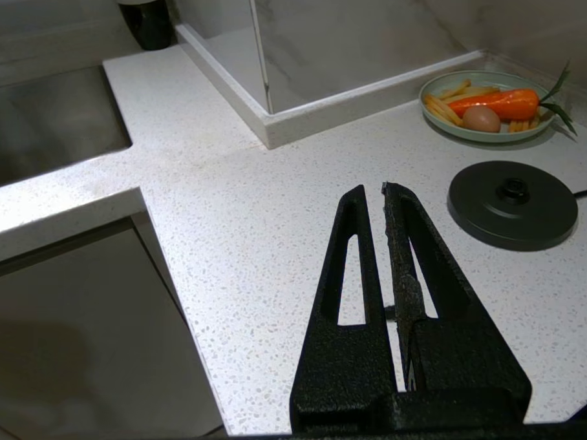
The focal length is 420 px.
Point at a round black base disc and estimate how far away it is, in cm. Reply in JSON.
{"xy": [512, 205], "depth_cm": 45.2}
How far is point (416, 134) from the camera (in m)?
0.588
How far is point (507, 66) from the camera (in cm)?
66.5
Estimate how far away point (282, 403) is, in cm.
32.3
